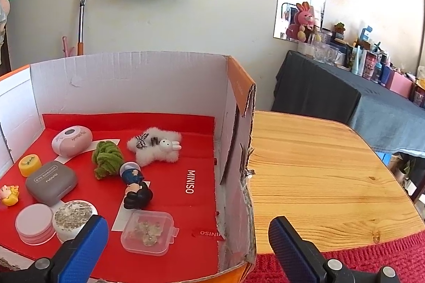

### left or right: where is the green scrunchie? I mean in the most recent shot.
left

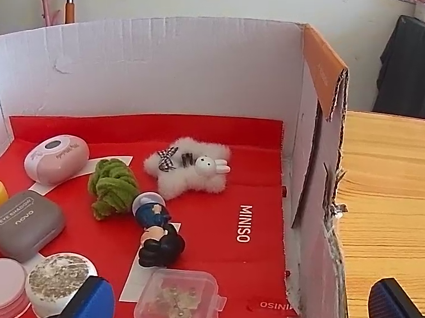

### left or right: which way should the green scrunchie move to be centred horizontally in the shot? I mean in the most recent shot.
right

